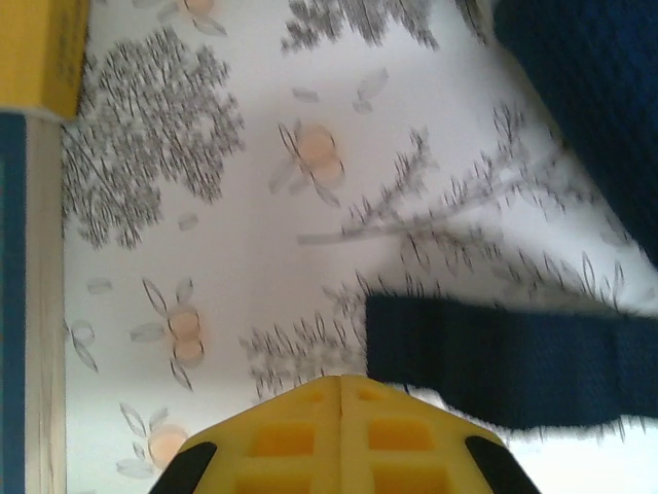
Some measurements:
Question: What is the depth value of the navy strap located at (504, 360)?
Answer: 85 millimeters

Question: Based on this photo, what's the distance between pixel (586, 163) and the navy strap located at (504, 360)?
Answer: 47 millimeters

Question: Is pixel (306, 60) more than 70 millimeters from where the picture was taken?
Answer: yes

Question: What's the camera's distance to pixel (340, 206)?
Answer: 107 millimeters

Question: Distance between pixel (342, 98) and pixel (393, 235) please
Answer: 39 millimeters

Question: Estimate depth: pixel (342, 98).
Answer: 106 millimeters

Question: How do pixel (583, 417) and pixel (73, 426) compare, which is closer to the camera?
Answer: pixel (583, 417)

